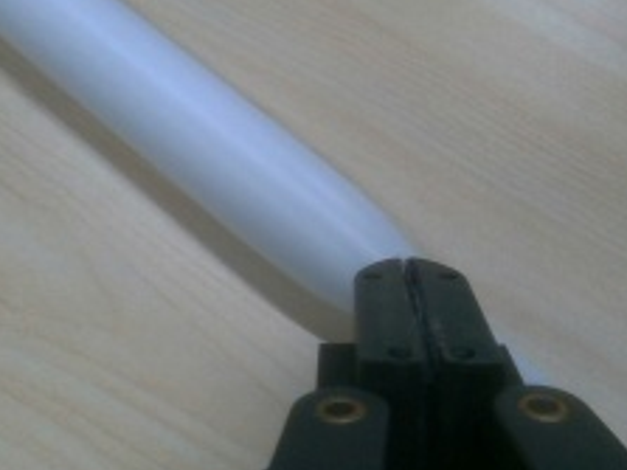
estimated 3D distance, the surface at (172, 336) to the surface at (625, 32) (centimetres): 14.9
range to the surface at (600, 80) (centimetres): 16.5
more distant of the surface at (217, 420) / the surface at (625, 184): surface at (625, 184)
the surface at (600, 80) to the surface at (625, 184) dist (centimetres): 3.2
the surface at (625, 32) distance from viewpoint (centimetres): 17.2
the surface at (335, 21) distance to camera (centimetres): 17.3
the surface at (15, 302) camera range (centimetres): 14.0
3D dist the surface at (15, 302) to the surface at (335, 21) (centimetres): 11.0
